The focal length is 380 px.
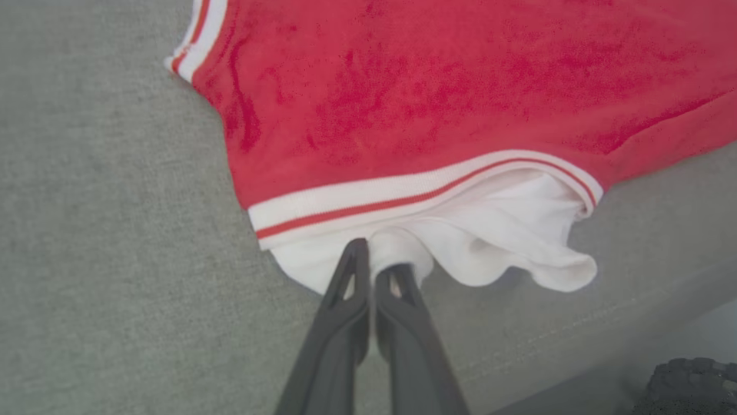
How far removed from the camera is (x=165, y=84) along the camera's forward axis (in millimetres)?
170

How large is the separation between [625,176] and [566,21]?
0.106 meters

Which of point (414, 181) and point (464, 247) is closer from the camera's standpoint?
point (464, 247)

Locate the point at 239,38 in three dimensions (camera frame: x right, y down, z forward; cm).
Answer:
(-6.1, -8.1, 18.4)

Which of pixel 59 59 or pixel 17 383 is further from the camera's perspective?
pixel 59 59

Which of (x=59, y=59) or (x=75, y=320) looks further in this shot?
(x=59, y=59)

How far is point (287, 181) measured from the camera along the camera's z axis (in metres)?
0.163

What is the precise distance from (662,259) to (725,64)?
0.168 meters

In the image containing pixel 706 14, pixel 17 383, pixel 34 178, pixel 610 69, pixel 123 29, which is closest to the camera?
pixel 17 383

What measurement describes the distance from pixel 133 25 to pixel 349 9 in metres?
0.104

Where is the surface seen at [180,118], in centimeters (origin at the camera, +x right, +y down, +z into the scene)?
(-8.1, -3.8, 16.6)

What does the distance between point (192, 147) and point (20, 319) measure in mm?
88

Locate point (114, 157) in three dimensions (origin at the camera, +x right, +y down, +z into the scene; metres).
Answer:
(-0.103, -0.020, 0.156)

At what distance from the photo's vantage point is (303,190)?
0.534 ft

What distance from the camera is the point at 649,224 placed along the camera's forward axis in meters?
0.196

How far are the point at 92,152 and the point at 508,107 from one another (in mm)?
196

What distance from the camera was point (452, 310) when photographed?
164 millimetres

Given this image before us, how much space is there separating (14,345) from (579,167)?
250mm

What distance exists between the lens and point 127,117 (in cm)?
16.3

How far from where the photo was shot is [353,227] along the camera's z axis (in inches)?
6.26

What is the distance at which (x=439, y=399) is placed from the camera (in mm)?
59

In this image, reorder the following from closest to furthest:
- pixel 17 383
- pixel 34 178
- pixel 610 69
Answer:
pixel 17 383, pixel 34 178, pixel 610 69

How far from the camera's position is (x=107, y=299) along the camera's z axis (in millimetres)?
140
